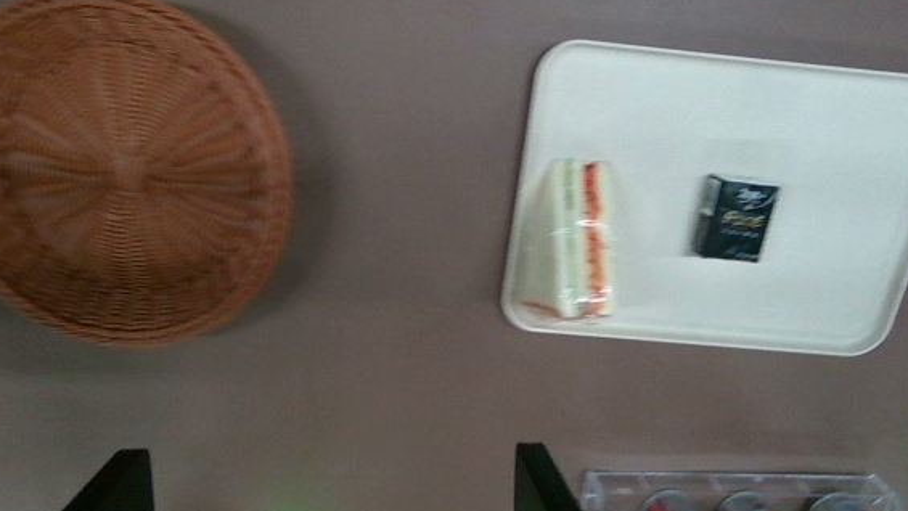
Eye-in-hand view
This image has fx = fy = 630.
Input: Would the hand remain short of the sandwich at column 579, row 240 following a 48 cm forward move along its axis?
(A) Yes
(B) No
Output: B
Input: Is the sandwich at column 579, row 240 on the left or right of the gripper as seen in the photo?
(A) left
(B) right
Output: B
